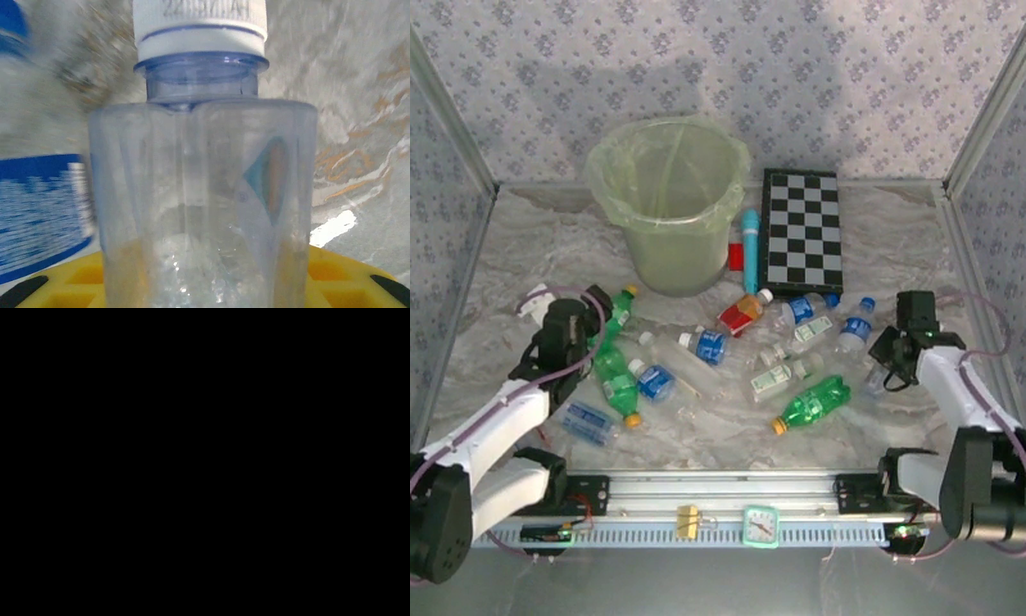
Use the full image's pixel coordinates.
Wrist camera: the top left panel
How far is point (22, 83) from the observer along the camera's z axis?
0.448 feet

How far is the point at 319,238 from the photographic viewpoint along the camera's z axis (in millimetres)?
118

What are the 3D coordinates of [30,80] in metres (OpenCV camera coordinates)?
(-0.096, -0.040, 0.136)

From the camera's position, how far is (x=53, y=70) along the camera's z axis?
13.3cm

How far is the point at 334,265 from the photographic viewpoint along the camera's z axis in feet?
0.22

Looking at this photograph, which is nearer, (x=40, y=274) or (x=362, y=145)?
(x=40, y=274)

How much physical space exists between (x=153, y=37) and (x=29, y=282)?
0.222 feet

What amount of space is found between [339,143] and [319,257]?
6.1 centimetres

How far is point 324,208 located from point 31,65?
6.63 inches

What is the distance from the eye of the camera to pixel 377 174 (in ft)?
0.37

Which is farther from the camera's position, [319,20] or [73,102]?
[73,102]

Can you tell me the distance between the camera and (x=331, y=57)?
0.11m

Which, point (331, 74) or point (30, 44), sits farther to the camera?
point (30, 44)

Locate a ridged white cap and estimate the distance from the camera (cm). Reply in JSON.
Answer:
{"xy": [200, 26], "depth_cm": 5.9}

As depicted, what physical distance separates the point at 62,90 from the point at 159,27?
98 mm

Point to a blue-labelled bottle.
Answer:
(39, 212)

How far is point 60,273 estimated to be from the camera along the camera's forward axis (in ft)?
0.21

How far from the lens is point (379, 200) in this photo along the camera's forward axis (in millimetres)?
113

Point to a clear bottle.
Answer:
[201, 205]

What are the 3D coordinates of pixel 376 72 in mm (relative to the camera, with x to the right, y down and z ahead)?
(75, -36, 109)
